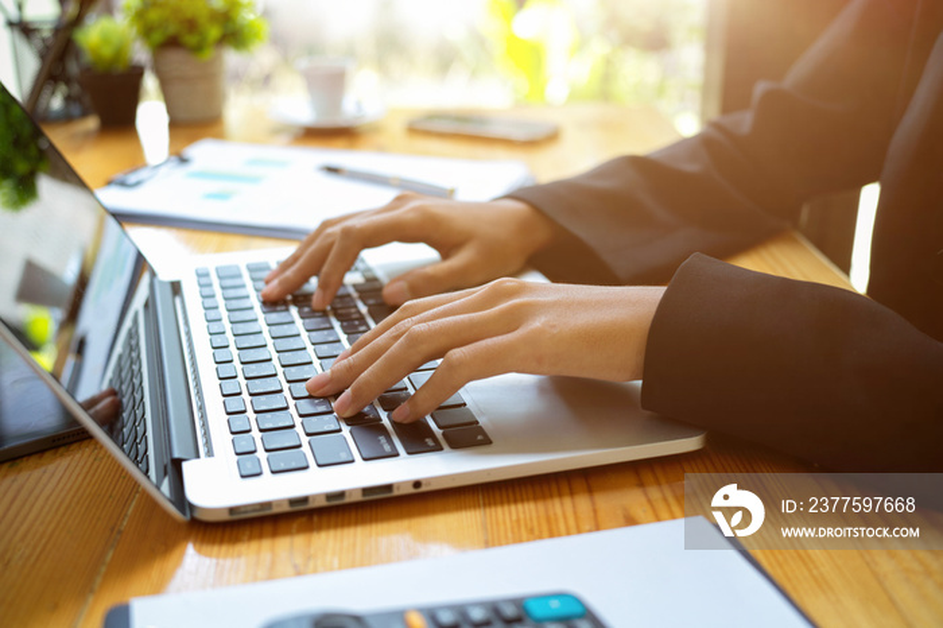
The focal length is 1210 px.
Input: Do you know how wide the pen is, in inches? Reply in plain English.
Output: The pen is approximately 0.3 inches in width.
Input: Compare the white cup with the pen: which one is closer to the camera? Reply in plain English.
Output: Checking the white cup against the pen, the one with less depth is the pen.
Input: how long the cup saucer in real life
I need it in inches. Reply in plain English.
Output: Measured along its longest side, the cup saucer is about 4.5 inches.
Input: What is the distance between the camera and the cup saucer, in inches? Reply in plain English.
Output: The estimated depth of the cup saucer from the camera is 46.4 inches.
